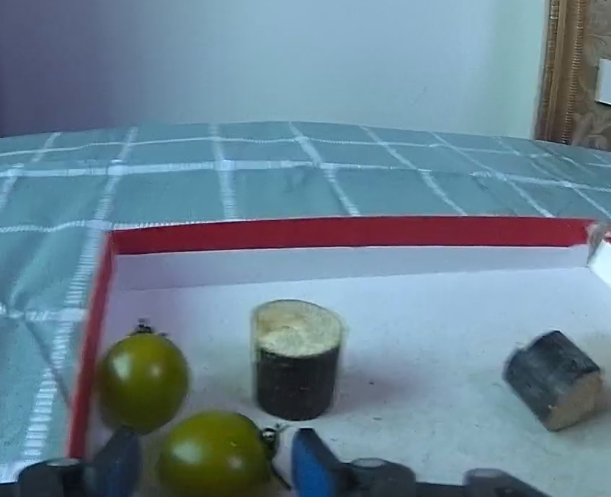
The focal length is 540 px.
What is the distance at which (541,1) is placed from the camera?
96.5 centimetres

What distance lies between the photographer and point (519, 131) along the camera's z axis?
1.094 m

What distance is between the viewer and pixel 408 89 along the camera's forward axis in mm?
1091

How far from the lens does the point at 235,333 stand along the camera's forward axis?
0.803 feet

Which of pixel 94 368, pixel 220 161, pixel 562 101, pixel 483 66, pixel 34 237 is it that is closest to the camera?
pixel 94 368

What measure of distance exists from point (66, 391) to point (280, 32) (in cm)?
99.5

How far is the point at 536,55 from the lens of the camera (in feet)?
3.339

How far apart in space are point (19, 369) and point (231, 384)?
0.095 metres

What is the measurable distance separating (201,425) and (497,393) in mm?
139

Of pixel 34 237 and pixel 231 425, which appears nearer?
pixel 231 425

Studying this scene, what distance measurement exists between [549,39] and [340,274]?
882mm

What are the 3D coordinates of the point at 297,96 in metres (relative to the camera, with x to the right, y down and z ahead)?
(-0.009, -0.323, 1.113)

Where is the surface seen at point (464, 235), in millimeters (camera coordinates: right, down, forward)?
(95, -9, 312)

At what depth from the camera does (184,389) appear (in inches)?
7.29

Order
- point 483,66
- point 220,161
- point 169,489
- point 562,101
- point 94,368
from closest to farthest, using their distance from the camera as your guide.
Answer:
point 169,489 → point 94,368 → point 220,161 → point 562,101 → point 483,66

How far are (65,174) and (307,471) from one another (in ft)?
1.282

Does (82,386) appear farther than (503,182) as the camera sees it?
No

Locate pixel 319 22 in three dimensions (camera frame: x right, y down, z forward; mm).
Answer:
(42, -465, 1041)

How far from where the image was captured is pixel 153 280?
269mm

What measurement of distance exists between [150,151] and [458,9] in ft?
2.644

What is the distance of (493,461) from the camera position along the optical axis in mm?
188

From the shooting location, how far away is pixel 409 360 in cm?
23.9

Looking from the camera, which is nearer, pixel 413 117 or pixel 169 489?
pixel 169 489
